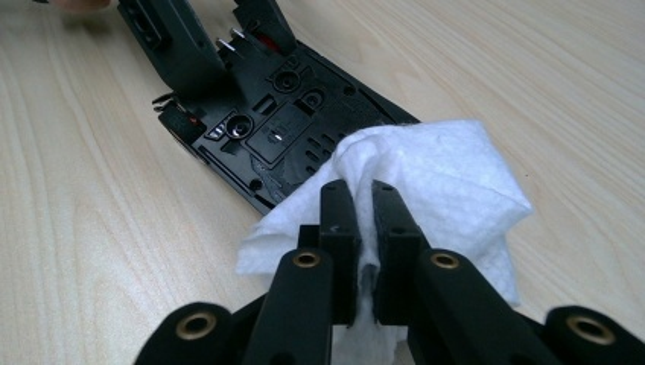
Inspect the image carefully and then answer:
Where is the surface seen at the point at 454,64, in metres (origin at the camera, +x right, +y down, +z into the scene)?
(0.084, -0.075, 0.210)

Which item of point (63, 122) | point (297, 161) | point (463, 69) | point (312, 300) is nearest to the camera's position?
point (312, 300)

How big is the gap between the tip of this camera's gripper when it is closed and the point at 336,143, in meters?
0.020

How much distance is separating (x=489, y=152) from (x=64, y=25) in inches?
10.26

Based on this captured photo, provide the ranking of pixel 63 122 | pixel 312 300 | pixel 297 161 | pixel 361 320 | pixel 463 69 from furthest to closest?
pixel 463 69, pixel 63 122, pixel 297 161, pixel 361 320, pixel 312 300

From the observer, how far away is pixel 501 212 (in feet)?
0.313

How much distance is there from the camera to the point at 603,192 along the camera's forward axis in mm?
160

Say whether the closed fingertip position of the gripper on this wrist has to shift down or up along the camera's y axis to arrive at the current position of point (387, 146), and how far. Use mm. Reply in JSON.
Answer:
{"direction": "up", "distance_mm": 17}

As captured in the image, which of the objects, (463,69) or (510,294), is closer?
(510,294)

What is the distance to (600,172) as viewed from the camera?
16.7 cm

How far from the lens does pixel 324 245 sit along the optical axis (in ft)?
0.232

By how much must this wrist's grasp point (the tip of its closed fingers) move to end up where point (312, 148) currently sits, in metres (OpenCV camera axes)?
(-0.012, -0.019, 0.012)

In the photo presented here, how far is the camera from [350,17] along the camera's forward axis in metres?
0.234

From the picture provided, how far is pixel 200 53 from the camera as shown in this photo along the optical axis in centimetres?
11.9

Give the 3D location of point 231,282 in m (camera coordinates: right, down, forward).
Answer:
(-0.035, 0.039, 0.128)

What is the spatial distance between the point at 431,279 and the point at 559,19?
281mm

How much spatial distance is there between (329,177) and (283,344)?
0.188 feet

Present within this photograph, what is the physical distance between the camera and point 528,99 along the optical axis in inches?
7.68

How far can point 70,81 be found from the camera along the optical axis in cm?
18.4

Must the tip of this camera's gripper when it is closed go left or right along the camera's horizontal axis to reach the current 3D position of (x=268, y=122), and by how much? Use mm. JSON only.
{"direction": "left", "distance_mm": 32}

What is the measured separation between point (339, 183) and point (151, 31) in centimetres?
9.1

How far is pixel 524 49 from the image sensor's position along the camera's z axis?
0.223 m

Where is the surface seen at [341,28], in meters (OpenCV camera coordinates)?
(0.013, -0.106, 0.226)

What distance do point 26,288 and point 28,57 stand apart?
14.7 cm

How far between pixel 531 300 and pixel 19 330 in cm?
18.9

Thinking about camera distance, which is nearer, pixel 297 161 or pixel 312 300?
pixel 312 300

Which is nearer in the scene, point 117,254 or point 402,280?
point 402,280
